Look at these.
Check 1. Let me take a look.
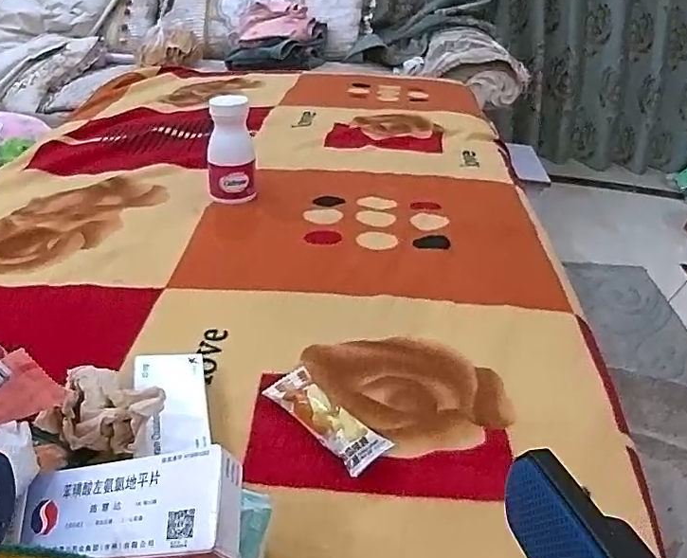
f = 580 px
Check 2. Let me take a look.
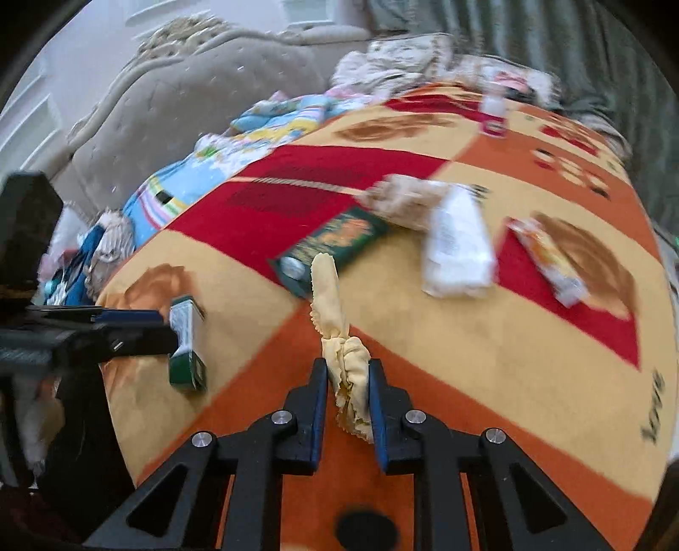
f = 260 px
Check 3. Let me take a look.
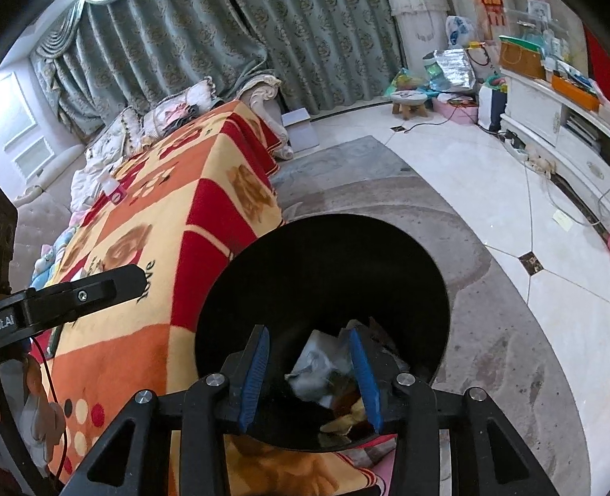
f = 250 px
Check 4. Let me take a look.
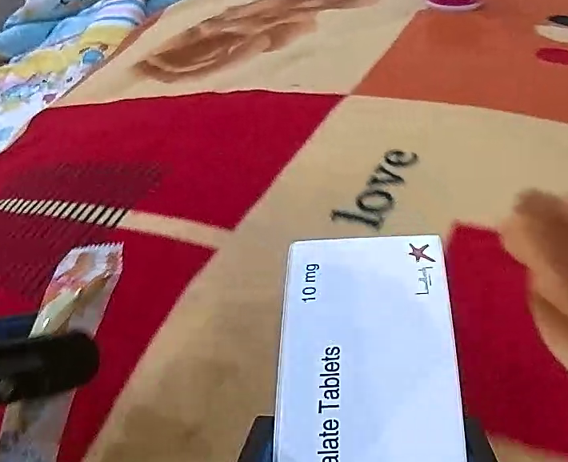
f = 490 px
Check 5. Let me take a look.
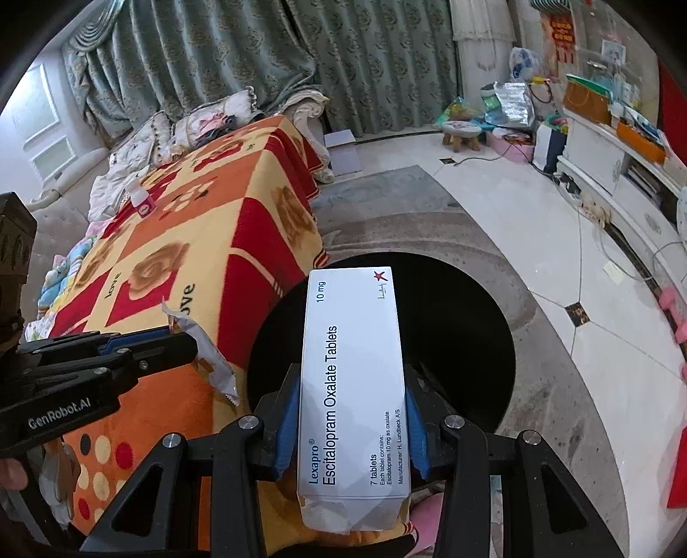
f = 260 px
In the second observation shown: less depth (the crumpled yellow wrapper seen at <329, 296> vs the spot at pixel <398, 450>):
spot at pixel <398, 450>
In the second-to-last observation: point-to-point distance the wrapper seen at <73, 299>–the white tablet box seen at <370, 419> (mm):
102
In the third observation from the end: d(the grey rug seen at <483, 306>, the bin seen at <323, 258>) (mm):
581
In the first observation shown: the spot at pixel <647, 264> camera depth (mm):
1545
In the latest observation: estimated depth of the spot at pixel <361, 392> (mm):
101
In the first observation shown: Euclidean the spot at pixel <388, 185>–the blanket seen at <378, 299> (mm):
228
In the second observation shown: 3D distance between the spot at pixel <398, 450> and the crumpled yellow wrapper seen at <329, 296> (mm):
78
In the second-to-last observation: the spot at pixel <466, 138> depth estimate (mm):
247
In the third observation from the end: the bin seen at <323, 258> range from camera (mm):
264
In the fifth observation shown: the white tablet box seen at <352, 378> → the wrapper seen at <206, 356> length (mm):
106
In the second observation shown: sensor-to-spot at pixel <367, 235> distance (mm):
196
